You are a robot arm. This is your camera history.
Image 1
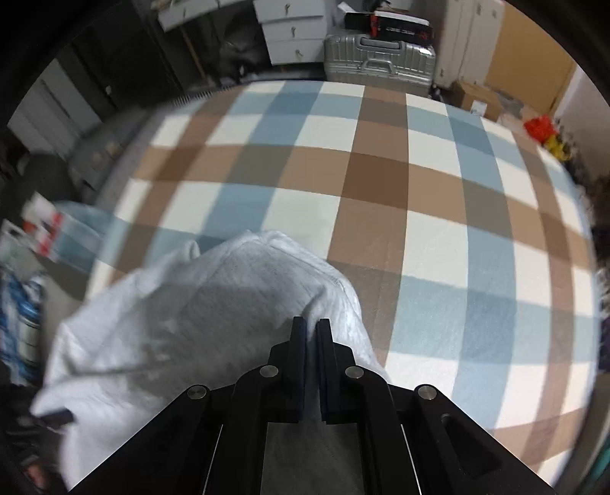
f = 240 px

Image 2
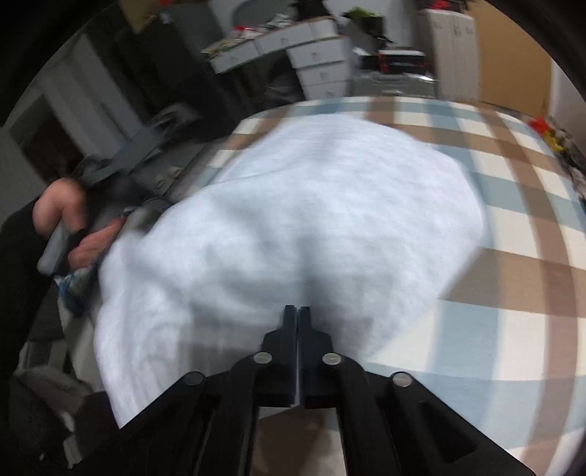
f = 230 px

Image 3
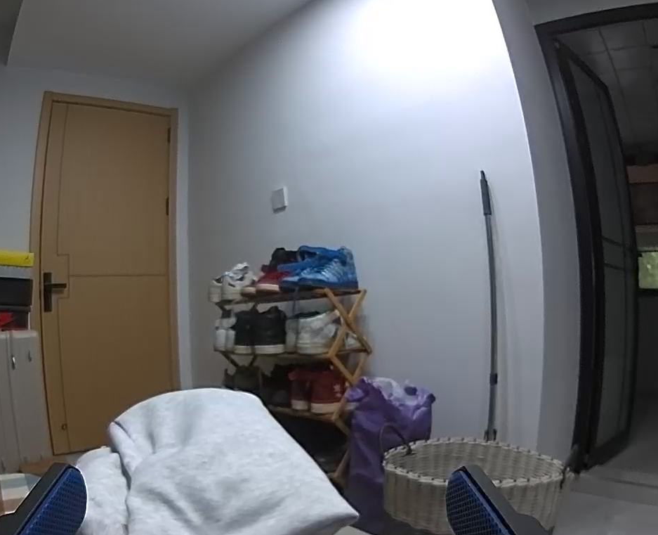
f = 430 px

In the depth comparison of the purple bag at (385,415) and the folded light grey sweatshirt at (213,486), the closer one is the folded light grey sweatshirt.
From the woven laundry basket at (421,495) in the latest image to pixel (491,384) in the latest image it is 50 cm.
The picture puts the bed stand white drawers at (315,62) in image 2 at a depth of 107 cm.
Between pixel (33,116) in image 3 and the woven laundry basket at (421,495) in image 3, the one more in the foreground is the woven laundry basket at (421,495) in image 3.
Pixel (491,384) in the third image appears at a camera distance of 114 cm.
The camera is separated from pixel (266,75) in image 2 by 143 cm.
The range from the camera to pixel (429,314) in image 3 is 135 cm.
